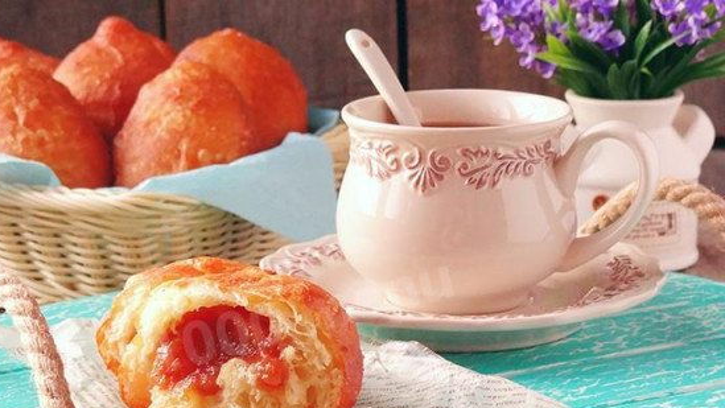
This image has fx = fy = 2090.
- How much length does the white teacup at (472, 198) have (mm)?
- Looks like 113 millimetres.
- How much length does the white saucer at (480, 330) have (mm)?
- Looks like 143 millimetres.
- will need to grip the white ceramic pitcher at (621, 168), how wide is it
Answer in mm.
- Somewhere near 85 millimetres.
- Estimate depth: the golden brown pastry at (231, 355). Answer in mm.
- Looks like 653 millimetres.
